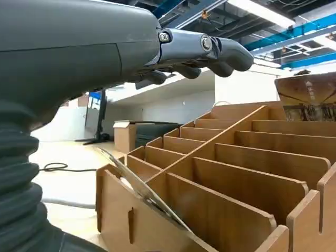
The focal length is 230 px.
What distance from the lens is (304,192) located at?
10.0 centimetres

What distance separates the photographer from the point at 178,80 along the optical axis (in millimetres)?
605

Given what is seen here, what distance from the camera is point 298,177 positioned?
0.406 ft

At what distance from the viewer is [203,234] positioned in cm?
12.7

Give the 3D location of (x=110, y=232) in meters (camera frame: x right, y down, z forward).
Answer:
(-0.052, 0.096, 0.211)

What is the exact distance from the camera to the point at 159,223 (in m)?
0.123

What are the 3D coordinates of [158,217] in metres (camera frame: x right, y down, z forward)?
(-0.005, 0.050, 0.124)

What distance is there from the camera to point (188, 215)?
0.140 meters

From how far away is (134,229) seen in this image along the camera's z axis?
0.157m

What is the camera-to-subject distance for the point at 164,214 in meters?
0.124

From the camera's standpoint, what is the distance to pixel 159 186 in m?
0.165

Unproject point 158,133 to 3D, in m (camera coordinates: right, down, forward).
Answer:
(-0.026, 0.021, 0.677)
